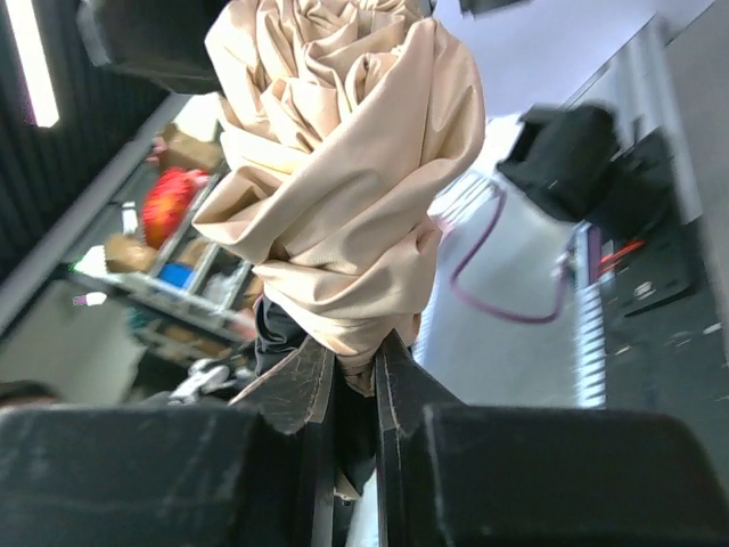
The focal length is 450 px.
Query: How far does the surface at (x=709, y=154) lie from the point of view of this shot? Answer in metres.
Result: 0.385
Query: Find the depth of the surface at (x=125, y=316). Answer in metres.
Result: 3.589
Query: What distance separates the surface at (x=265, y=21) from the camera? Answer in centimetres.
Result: 9.6
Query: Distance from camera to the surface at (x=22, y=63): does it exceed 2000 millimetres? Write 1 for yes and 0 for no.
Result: 1
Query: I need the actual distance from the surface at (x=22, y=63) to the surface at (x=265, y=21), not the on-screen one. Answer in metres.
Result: 3.542
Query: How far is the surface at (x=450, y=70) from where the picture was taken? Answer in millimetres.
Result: 93
